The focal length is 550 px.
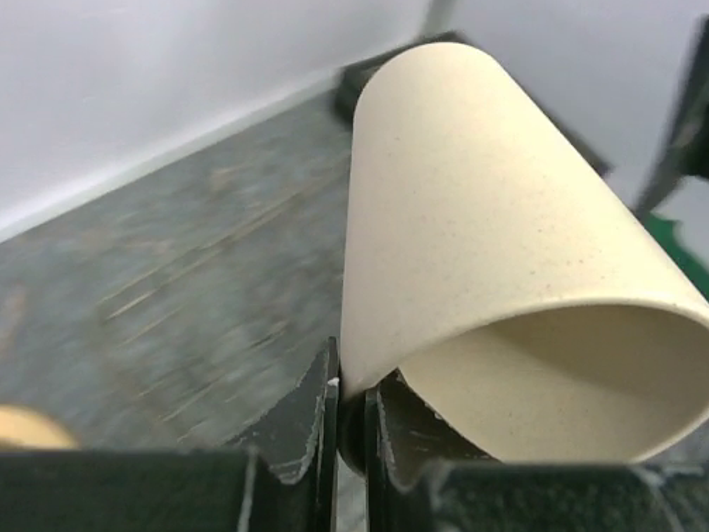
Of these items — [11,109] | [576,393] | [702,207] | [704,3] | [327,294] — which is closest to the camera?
[576,393]

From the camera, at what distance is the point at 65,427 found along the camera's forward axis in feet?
1.651

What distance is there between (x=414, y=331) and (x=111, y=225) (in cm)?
60.8

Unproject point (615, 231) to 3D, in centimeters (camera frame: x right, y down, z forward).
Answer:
(5.1, -0.7, 10.8)

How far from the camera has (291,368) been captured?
58.8cm

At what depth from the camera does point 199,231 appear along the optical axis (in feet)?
2.145

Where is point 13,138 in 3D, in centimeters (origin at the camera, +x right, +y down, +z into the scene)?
(-33.9, -12.6, 54.9)

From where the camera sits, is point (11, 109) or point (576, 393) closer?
point (576, 393)

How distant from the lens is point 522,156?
5.05 inches

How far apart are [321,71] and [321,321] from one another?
436 millimetres

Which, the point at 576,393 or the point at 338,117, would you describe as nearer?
the point at 576,393

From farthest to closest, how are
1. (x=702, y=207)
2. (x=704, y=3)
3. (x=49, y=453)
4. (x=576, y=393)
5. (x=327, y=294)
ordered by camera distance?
(x=702, y=207) → (x=704, y=3) → (x=327, y=294) → (x=576, y=393) → (x=49, y=453)

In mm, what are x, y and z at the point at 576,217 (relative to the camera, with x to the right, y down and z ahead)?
(44, -10, 109)

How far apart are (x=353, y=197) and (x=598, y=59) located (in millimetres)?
833

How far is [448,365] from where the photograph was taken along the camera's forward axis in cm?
16.8

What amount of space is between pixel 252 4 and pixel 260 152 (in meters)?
0.179

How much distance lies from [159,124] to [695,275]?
29.92 inches

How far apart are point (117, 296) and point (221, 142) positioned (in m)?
0.259

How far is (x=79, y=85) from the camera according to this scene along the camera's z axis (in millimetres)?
564

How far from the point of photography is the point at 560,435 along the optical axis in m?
0.148

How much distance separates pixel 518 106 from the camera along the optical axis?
0.157 meters

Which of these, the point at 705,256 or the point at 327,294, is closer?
the point at 327,294

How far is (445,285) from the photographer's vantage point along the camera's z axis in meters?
0.102
